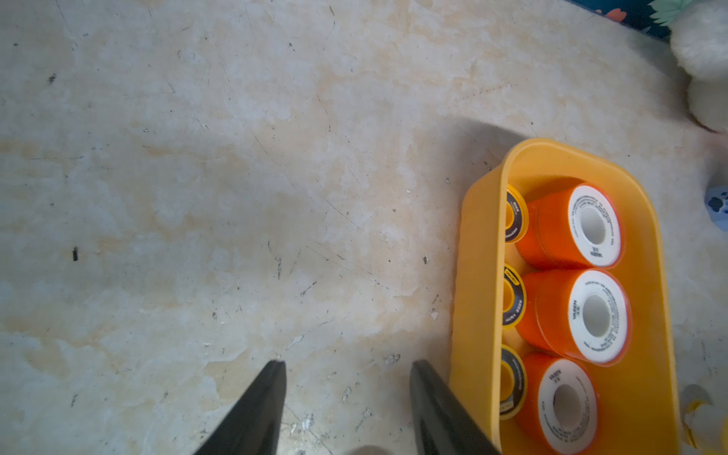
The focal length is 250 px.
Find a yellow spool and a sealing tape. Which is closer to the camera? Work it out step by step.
Yellow spool: at (516, 211), depth ≈ 23.8 cm
Sealing tape: at (575, 237), depth ≈ 21.0 cm
Depths: 21.0 < 23.8
Answer: sealing tape
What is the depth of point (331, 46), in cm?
25.2
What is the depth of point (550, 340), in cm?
20.8
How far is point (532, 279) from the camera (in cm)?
23.8
